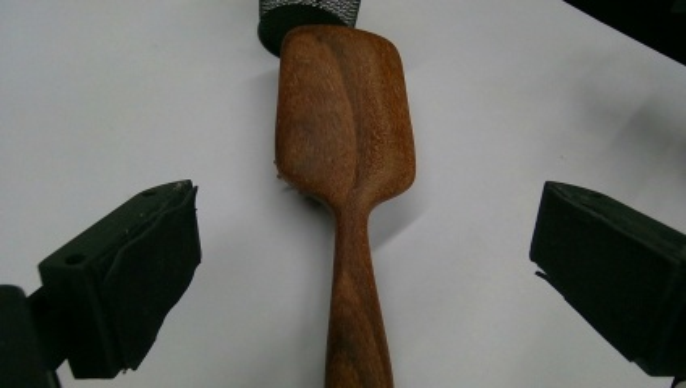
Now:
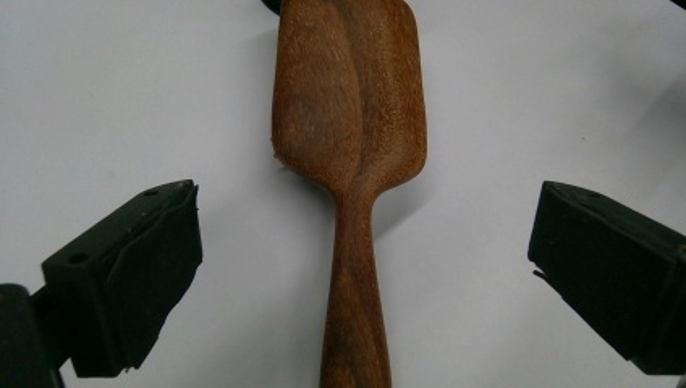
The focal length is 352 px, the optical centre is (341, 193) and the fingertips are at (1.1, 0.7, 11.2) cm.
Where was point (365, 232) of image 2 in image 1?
[362, 239]
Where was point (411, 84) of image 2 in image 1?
[399, 110]
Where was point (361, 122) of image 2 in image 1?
[355, 141]
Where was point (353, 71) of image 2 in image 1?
[346, 99]
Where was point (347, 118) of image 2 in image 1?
[342, 139]
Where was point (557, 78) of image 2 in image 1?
[533, 105]
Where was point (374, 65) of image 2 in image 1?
[365, 94]
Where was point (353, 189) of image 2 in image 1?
[350, 201]
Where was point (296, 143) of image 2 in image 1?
[298, 161]
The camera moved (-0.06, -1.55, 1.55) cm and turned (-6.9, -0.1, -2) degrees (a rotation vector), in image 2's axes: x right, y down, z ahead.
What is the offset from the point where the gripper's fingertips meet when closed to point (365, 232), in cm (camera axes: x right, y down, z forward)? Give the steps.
Match in image 1: (362, 239)
Lens distortion: small
With the camera's turn undone = (362, 239) rotated by (6.9, 0.1, 2) degrees = (362, 197)
Shift in y = 197 - 232 = -35 px
Pixels from centre = 197 - 193 = 4 px
Depth = (focal length * move down - pixels from centre * move ahead) / shift = (352 * (-1.55) - 4 * 1.55) / (-35) = (-545.6 - 6.2) / (-35) = -551.8 / (-35) = 15.8 cm
Right of the camera = (x - centre x) * depth / focal length = (365 - 341) * 15.8 / 352 = 1.1 cm
Down from the camera = (y - centre y) * depth / focal length = (232 - 193) * 15.8 / 352 = 1.8 cm
From the fingertips = (right, down, depth) - fingertips = (1.1, 1.8, 15.8) - (1.1, 0.7, 11.2) = (0.0, 1.1, 4.6) cm
Is that point where the fingertips would close? no
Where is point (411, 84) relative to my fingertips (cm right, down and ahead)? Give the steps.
Match in image 1: (399, 110)
Lens distortion: small
With the camera's turn undone = (399, 110) rotated by (6.9, 0.1, 2) degrees = (405, 66)
Shift in y = 66 - 84 = -18 px
Pixels from centre = 66 - 193 = -127 px
Depth = (focal length * move down - pixels from centre * move ahead) / shift = (352 * (-1.55) - (-127) * 1.55) / (-18) = (-545.6 - (-196.85)) / (-18) = -348.75 / (-18) = 19.4 cm
Right of the camera = (x - centre x) * depth / focal length = (411 - 341) * 19.4 / 352 = 3.9 cm
Down from the camera = (y - centre y) * depth / focal length = (84 - 193) * 19.4 / 352 = -6.0 cm
From the fingertips = (right, down, depth) - fingertips = (3.9, -6.0, 19.4) - (1.1, 0.7, 11.2) = (2.8, -6.7, 8.2) cm
Is that point where the fingertips would close? no
